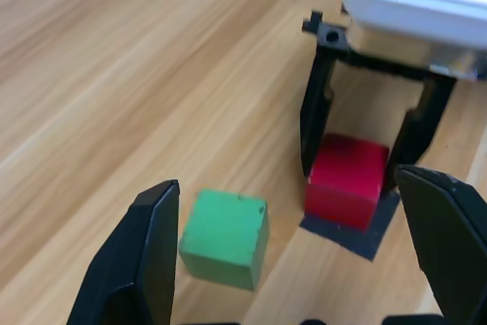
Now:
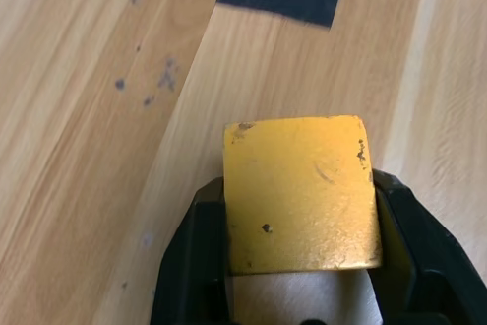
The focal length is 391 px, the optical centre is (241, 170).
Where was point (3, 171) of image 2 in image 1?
hidden
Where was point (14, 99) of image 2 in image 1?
hidden
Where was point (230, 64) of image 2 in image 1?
[300, 271]
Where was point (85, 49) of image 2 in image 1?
hidden
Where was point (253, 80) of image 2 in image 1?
[313, 286]
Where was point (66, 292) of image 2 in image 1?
out of view
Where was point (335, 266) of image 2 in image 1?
out of view
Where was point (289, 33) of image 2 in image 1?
[343, 259]
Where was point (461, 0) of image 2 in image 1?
hidden
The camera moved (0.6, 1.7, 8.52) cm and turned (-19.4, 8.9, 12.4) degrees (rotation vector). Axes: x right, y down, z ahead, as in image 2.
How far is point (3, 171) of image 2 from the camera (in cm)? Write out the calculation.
Same point in image 1: hidden, so can't triangulate
Depth ≈ 14.6 cm
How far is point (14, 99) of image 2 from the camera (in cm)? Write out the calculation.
Same point in image 1: hidden, so can't triangulate
Depth ≈ 15.4 cm
